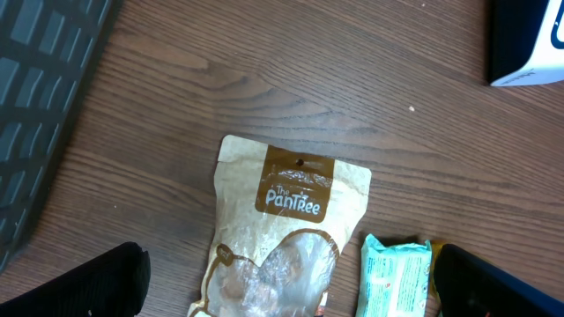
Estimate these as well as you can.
If the hand keeps moving straight where it points, how far until the fingertips are level with the packet near 397,265? (in cm) Number only.

14.2

Please say whether the packet near 397,265 lies to the right of the robot's hand. True or false?

true

up/down in my cam frame to face the packet near 397,265

down

How far forward of the tool tip is the Pantree pouch near 293,195, along the tool axis? (in cm) Number only.

15.7

